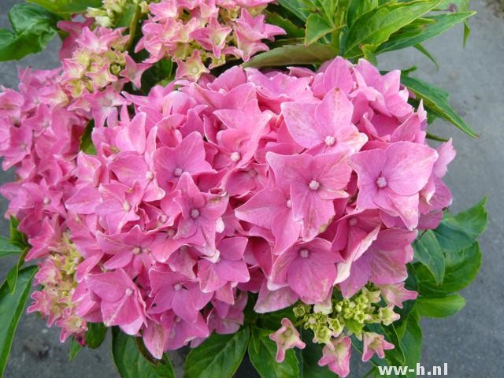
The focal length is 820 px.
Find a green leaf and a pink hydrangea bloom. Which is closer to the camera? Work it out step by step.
Green leaf: at (423, 31), depth ~ 53.1 cm
Pink hydrangea bloom: at (286, 339), depth ~ 46.8 cm
Comparison: 46.8 < 53.1
Answer: pink hydrangea bloom
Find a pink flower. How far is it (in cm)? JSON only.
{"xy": [312, 187], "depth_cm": 41.2}
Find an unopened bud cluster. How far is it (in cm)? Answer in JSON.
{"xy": [59, 290], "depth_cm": 51.2}
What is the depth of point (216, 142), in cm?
44.8
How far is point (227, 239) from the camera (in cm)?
43.5
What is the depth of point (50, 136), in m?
0.559
